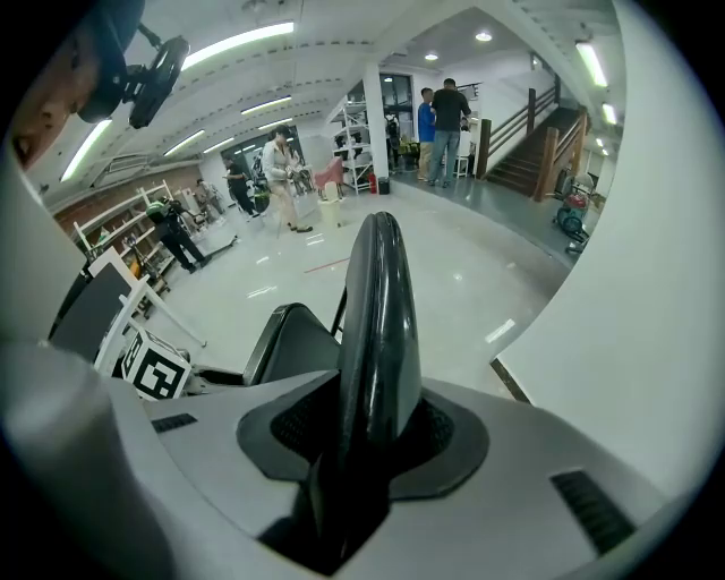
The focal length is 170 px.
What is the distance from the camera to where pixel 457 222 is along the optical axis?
2013mm

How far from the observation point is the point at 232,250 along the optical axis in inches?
96.60

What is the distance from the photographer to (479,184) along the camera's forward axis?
2.68 m

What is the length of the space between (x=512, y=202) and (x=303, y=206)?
3961 mm

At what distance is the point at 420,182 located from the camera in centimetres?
279.4

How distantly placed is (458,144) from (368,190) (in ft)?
7.21

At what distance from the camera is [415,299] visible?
1.28 meters

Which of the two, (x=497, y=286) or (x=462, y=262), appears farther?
(x=462, y=262)

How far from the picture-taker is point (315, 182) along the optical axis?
136.26 inches

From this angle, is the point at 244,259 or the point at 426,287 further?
the point at 244,259

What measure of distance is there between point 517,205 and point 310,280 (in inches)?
116.36

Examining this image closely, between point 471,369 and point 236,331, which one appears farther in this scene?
point 236,331

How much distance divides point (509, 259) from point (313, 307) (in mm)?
1955

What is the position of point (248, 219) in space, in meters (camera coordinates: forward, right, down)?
(3.631, -2.874, -1.725)

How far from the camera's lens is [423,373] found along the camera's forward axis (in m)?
0.89

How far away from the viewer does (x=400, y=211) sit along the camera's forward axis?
101.71 inches

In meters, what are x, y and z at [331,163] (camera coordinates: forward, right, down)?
(3.338, -0.745, -2.812)
